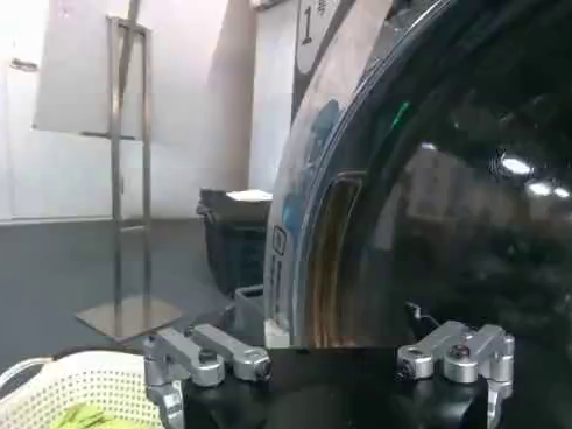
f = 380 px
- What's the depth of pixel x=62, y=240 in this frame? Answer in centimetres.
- 243.2 cm.
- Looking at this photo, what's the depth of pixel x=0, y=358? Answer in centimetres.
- 121.0 cm.
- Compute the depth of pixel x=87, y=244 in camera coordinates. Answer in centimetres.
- 242.2 cm.
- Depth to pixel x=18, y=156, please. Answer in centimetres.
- 258.2 cm.
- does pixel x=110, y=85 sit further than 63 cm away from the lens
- Yep.
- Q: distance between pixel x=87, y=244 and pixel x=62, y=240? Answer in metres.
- 0.166 m.
